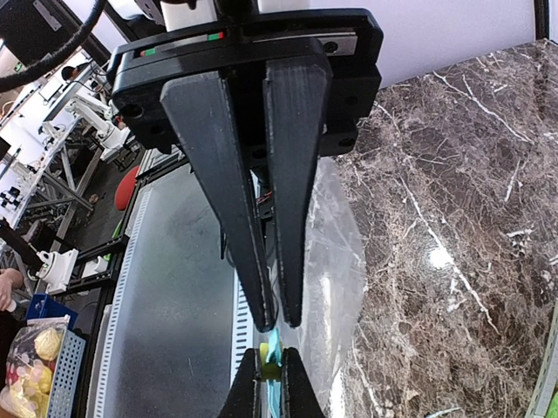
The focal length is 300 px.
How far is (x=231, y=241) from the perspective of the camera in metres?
0.082

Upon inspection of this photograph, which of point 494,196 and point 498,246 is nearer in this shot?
point 498,246

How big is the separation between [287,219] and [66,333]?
0.810m

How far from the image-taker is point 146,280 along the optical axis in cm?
62.2

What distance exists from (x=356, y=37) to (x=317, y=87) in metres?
0.033

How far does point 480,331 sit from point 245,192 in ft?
1.149

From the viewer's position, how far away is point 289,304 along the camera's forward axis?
0.083m

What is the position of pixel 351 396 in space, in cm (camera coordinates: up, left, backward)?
(-22.9, -9.9, -30.7)

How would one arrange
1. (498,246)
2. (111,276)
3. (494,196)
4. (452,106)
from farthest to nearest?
(111,276) > (452,106) > (494,196) > (498,246)

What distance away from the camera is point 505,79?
434 millimetres

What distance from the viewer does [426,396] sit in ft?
0.864

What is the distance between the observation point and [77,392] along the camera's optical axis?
563mm

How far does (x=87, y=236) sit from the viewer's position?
271.1 cm

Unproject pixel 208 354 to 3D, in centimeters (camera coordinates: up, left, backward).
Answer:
(-23.5, 10.0, -43.8)

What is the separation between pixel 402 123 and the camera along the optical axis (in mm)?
511

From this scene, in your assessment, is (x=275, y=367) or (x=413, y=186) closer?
(x=275, y=367)

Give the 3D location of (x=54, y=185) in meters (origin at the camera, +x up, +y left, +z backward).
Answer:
(0.281, 2.466, -2.791)

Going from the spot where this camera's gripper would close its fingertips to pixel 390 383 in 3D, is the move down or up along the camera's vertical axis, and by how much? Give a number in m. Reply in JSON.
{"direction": "down", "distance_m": 0.155}

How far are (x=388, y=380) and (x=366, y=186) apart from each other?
0.300 m

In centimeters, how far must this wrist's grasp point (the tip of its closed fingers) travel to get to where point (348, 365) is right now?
29.6

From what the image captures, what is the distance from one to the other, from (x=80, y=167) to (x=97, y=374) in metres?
3.613

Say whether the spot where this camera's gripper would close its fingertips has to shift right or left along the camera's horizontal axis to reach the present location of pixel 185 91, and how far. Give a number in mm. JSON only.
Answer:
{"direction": "left", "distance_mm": 25}

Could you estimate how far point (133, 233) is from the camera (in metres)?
0.761

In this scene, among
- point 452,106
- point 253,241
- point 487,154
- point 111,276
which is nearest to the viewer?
point 253,241

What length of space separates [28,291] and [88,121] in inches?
87.09

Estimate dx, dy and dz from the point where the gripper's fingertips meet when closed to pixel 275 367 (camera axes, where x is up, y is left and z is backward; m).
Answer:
(0.003, -0.001, 0.009)

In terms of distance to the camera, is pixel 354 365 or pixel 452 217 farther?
pixel 452 217
